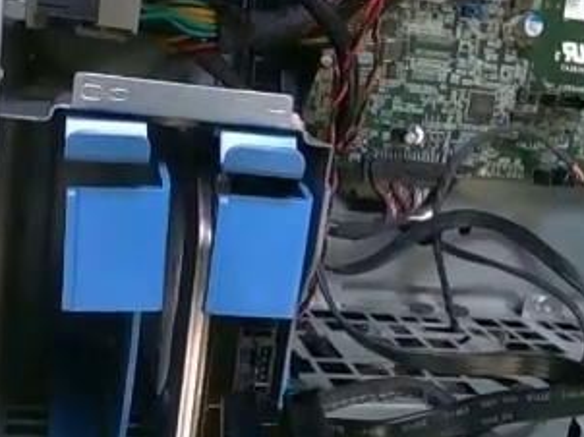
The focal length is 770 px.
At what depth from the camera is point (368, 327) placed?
0.306 m

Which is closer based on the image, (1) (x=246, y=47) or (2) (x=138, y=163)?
(2) (x=138, y=163)

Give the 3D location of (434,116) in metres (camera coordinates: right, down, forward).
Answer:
(0.056, -0.041, 0.313)

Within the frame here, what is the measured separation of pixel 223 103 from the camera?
15.2 centimetres

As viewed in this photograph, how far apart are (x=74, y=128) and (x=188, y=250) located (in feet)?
0.122

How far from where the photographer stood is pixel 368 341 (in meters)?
0.286

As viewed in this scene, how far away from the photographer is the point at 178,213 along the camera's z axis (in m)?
0.163

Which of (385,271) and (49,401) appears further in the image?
(385,271)

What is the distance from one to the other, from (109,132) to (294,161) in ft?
0.122

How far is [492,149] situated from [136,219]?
0.208m

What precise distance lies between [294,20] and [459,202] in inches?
5.24

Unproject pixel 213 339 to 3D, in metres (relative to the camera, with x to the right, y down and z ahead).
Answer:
(-0.017, 0.026, 0.168)

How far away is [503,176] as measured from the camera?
32.9 cm

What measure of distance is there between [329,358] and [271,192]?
0.128m

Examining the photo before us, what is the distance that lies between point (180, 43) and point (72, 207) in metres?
0.095

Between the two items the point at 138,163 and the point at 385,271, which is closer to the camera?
the point at 138,163

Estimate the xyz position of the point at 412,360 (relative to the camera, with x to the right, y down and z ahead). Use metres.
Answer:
(0.041, 0.048, 0.270)

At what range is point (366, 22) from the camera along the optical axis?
235 mm

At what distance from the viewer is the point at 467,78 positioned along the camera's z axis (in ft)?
1.027

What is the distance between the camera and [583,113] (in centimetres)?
33.2

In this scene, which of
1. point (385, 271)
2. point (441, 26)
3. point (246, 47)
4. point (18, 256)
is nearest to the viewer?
point (246, 47)

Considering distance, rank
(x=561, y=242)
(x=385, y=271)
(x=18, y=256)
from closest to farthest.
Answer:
(x=18, y=256) → (x=385, y=271) → (x=561, y=242)

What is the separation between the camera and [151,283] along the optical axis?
156 millimetres
